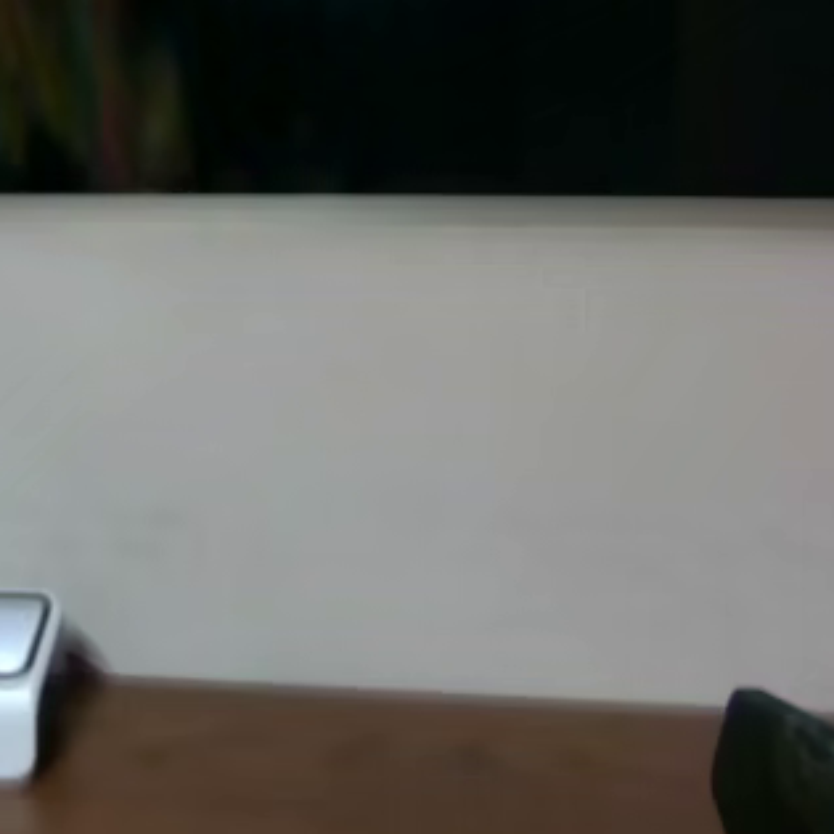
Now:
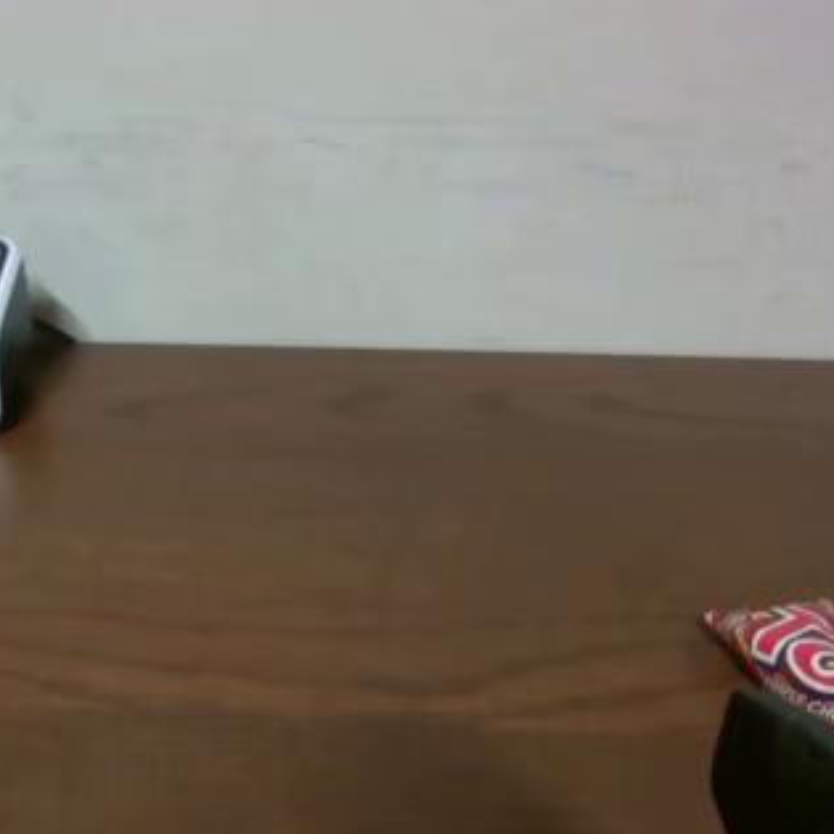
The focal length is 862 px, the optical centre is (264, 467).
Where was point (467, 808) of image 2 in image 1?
out of view
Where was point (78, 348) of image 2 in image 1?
[103, 681]
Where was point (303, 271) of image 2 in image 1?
[306, 623]
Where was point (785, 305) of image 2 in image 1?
[732, 664]
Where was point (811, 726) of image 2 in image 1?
on the gripper
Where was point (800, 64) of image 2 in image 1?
[715, 475]
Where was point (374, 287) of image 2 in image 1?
[368, 638]
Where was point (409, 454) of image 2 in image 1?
[397, 811]
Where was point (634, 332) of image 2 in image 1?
[601, 683]
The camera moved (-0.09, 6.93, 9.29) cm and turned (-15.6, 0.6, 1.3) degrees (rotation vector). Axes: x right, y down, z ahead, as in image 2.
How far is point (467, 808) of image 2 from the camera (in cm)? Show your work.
Same point in image 1: out of view, so can't triangulate
Estimated depth ≈ 28.8 cm
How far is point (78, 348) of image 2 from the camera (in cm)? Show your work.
Same point in image 1: (103, 681)
Lens distortion: small
Without the rotation = (103, 681) rotated by (15.6, -0.6, -1.3) degrees = (101, 446)
Disparity in y = 446 - 348 = 98 px
Pixels from centre = 446 - 467 = -21 px
Depth = (focal length × move down - pixels from centre × move ahead) / disparity = (862 × 6.93 - (-21) × 9.29) / 98 = (5973.66 - (-195.09)) / 98 = 6168.75 / 98 = 62.9 cm
